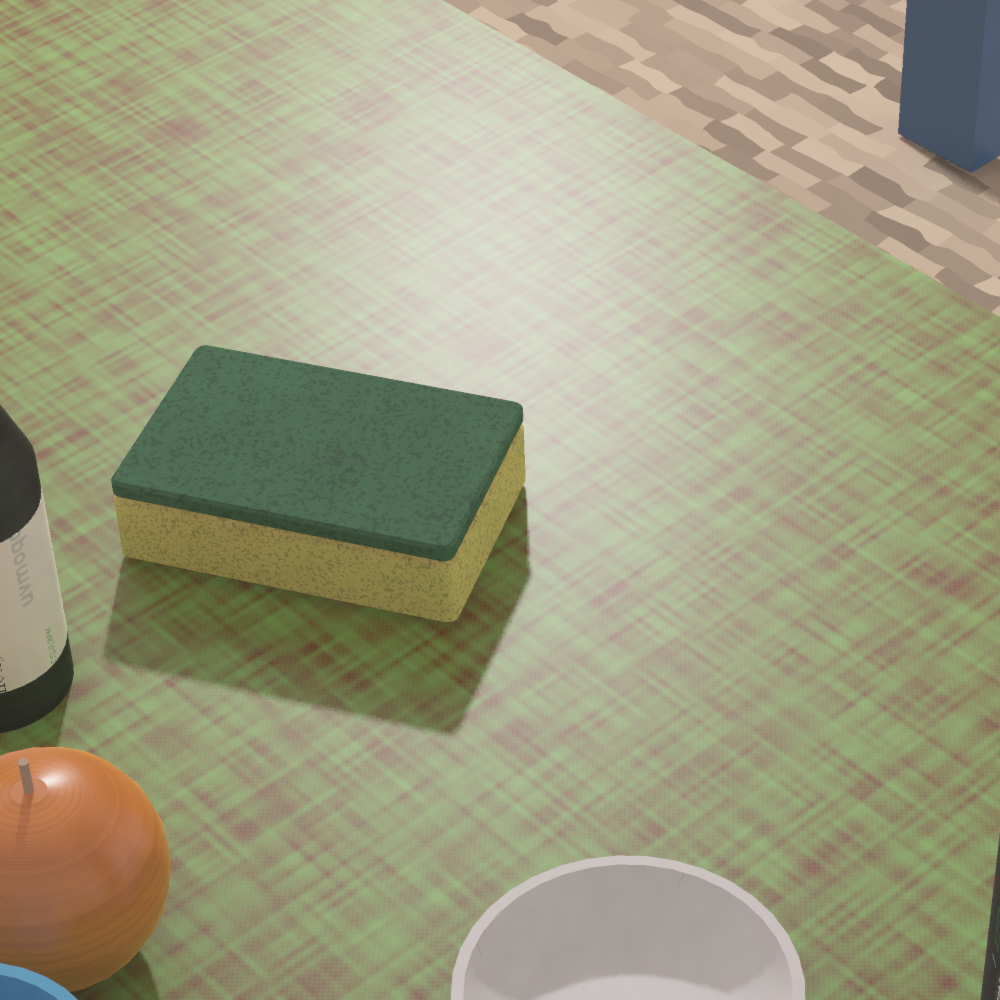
Prompt: the depth at the sponge?
Options: 15.4 inches | 69.0 inches | 32.6 inches | 7.3 inches
Response: 32.6 inches

Prompt: How long is the sponge in actual size?
Options: 2.9 inches | 6.4 inches | 4.3 inches | 9.4 inches
Response: 4.3 inches

